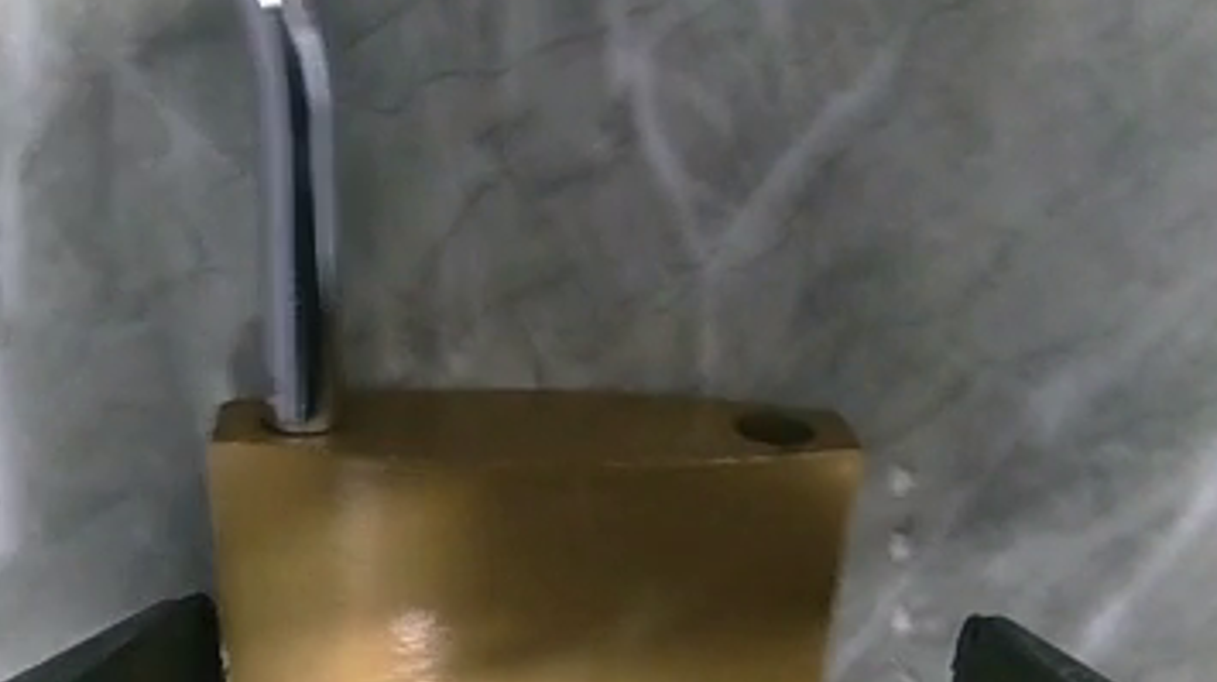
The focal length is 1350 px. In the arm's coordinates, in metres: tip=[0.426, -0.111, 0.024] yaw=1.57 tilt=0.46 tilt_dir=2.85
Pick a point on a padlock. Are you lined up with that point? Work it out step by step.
Padlock: pixel (526, 618)
Spot straight below the gripper: (586, 640)
Gap right in the picture: about -0.007 m
Gap up in the picture: about 0.007 m
Picture right, in the arm's axes = (cos(yaw), sin(yaw)) = (cos(1.57), sin(1.57)) = (0.001, 1.000)
Picture up, in the arm's axes = (-sin(yaw), cos(yaw)) = (-1.000, 0.001)
Move = gap right * picture right + gap up * picture up = -0.007 * (0.001, 1.000) + 0.007 * (-1.000, 0.001) = (-0.007, -0.007) m
Target = tip + move = (0.426, -0.111) + (-0.007, -0.007) = (0.419, -0.118) m
Length of the move = sqrt((-0.007)^2 + (-0.007)^2) = 0.010 m
Lined up (within 0.02 m)? 0.010 < 0.02, so yes
